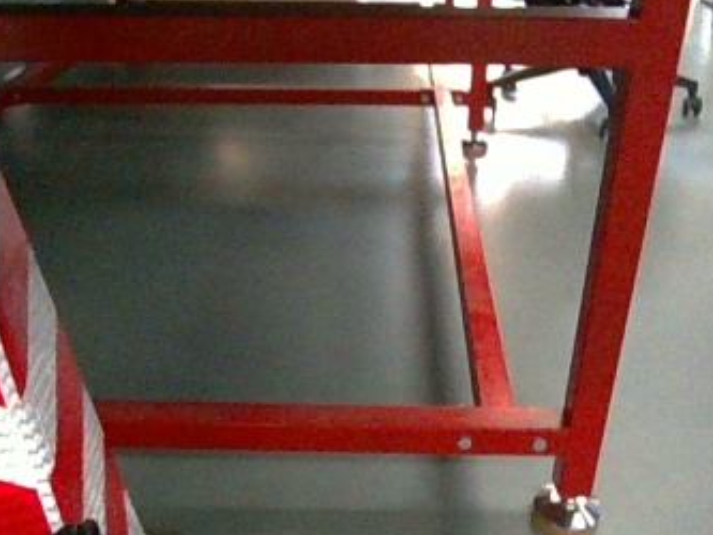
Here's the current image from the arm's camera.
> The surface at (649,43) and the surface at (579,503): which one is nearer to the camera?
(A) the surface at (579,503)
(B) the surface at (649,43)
B
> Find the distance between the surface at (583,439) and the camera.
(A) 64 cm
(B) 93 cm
B
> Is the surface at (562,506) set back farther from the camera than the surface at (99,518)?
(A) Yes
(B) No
A
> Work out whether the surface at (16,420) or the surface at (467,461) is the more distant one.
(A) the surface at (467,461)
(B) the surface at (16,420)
A
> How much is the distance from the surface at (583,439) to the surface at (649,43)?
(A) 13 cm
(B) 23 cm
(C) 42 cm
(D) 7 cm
C
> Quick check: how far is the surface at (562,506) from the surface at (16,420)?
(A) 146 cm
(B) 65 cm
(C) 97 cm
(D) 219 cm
B
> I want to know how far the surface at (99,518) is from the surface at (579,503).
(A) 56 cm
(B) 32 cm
A
